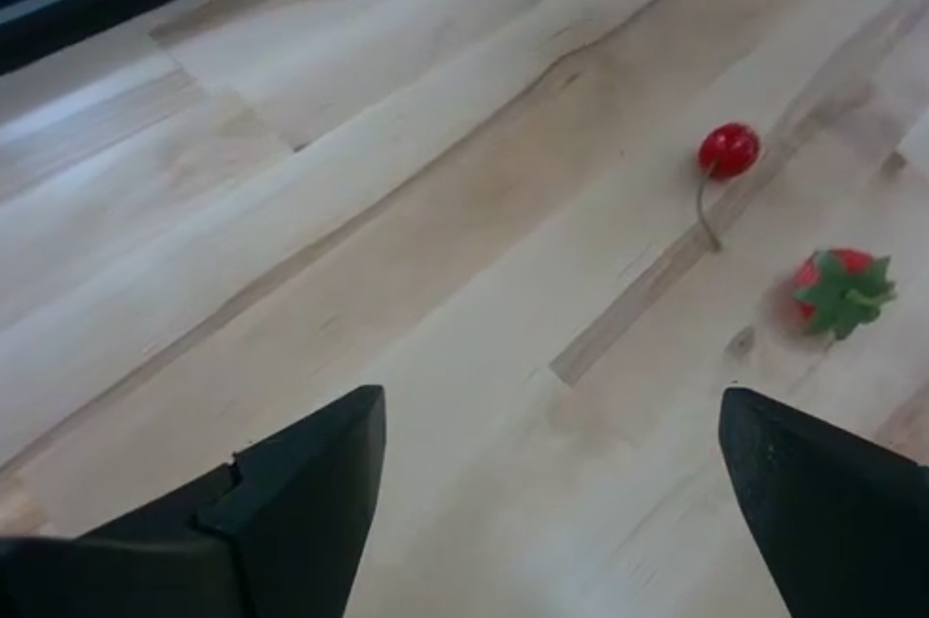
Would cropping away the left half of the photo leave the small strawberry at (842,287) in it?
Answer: Yes
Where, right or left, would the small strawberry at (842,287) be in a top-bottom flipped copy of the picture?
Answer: Right
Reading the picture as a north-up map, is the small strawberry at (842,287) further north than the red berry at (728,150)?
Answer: No
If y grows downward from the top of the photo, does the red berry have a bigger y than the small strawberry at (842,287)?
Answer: No
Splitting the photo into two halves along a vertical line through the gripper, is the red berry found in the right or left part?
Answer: Right
